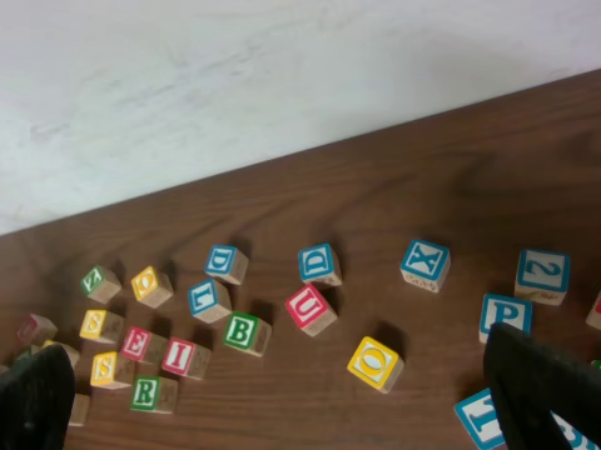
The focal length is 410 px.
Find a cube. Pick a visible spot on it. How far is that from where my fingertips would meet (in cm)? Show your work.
Where the fingertips would meet: at (265, 372), depth: about 9.5 cm
Cube: at (427, 258), depth: about 32.4 cm
Ahead = object depth - fingertip depth = 32.4 - 9.5 = 22.9 cm
Right of the fingertips: about 12.9 cm
Down from the fingertips: about -0.7 cm
Distance = sqrt(ahead^2 + right^2 + down^2) = sqrt(22.9^2 + 12.9^2 + (-0.7)^2) = 26.3 cm
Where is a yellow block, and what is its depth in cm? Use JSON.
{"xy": [97, 314], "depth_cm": 44.8}
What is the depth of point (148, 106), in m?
0.420
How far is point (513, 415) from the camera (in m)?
0.082
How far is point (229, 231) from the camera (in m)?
0.463
